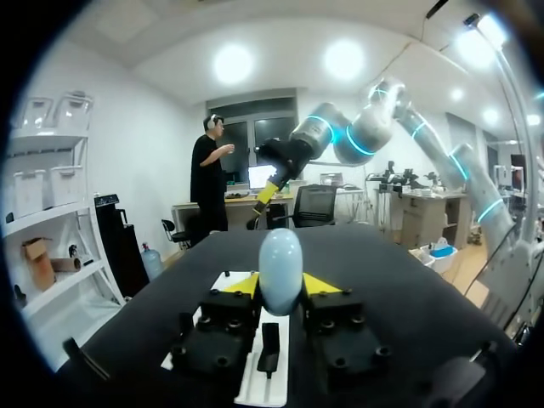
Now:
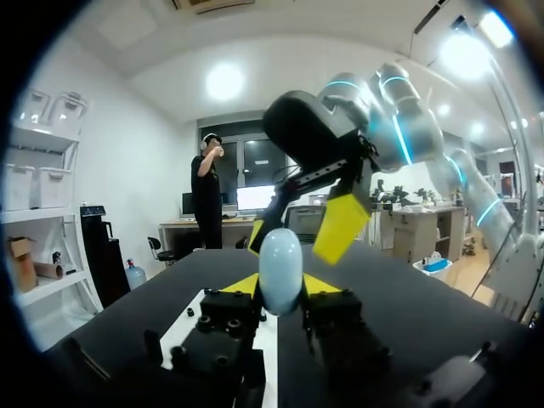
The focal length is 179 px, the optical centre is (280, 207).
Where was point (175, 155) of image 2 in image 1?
[185, 137]
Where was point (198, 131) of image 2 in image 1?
[207, 111]
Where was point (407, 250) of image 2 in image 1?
[415, 233]
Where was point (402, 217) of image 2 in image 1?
[411, 200]
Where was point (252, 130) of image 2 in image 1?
[263, 109]
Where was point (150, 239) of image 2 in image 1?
[163, 221]
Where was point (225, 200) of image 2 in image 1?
[237, 178]
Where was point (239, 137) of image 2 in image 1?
[249, 116]
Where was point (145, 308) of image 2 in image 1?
[172, 292]
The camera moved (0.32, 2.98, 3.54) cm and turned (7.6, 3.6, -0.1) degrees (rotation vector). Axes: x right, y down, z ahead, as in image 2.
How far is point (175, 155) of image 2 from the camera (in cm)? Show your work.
Same point in image 1: (185, 137)
Lens distortion: too large to triangulate
Depth: about 247.2 cm
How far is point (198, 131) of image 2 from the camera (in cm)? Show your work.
Same point in image 1: (207, 111)
Lens distortion: too large to triangulate
Depth: about 280.5 cm
